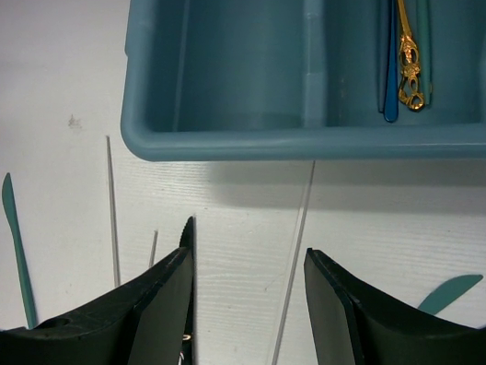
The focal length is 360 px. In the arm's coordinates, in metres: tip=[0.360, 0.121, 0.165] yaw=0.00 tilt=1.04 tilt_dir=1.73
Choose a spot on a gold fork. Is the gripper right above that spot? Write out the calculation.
Gold fork: pixel (410, 96)
Spot straight below the gripper: (299, 262)
Error right in the picture: about 0.094 m
Error up in the picture: about 0.130 m
Picture right, in the arm's axes = (cos(yaw), sin(yaw)) = (cos(0.00), sin(0.00)) = (1.000, 0.000)
Picture up, in the arm's axes = (-sin(yaw), cos(yaw)) = (0.000, 1.000)
Move = error right * picture right + error up * picture up = 0.094 * (1.000, 0.000) + 0.130 * (0.000, 1.000) = (0.094, 0.130) m
Goal = tip + move = (0.360, 0.121) + (0.094, 0.130) = (0.454, 0.251) m
Distance to move = sqrt(0.094^2 + 0.130^2) = 0.160 m
Lined up (within 0.02 m)? 0.160 >= 0.02, so no
